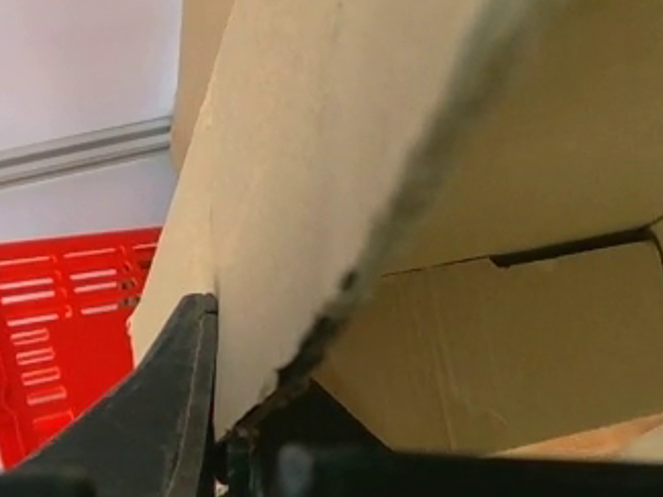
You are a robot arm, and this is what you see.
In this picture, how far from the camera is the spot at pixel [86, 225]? Its depth is about 914mm.
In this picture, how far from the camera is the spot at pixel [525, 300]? Its depth is about 271mm.
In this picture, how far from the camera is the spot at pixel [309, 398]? Its depth is about 100mm.
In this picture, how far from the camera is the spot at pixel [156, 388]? Its depth is about 101mm.
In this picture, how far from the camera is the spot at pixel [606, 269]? Its depth is about 286mm.
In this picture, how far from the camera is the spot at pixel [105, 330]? Its depth is about 570mm.
